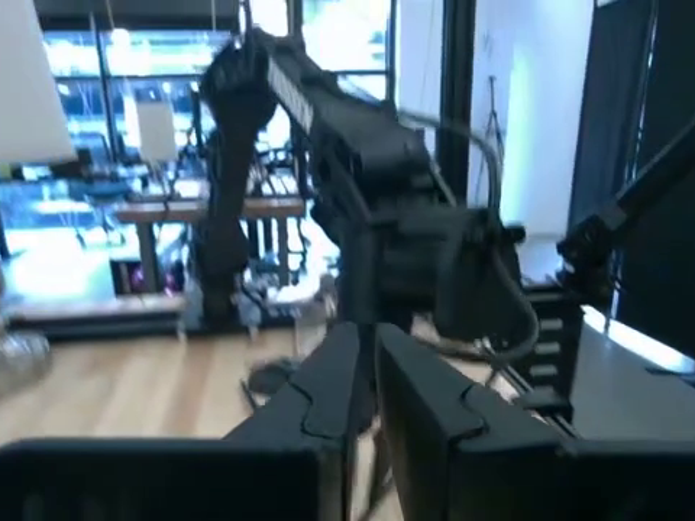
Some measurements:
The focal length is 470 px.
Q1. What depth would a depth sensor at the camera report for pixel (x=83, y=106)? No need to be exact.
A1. The distance between the lens and pixel (x=83, y=106) is 3.9 metres.

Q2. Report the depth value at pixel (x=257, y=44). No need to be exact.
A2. The distance between the lens and pixel (x=257, y=44) is 0.4 metres.

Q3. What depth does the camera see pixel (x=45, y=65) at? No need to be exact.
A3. In camera coordinates, pixel (x=45, y=65) has a depth of 0.5 metres.

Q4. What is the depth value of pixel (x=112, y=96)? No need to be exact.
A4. The image puts pixel (x=112, y=96) at a depth of 3.9 metres.

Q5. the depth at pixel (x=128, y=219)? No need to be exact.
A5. The image puts pixel (x=128, y=219) at a depth of 1.9 metres.

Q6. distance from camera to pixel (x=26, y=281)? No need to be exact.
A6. Pixel (x=26, y=281) is at a depth of 3.4 metres.

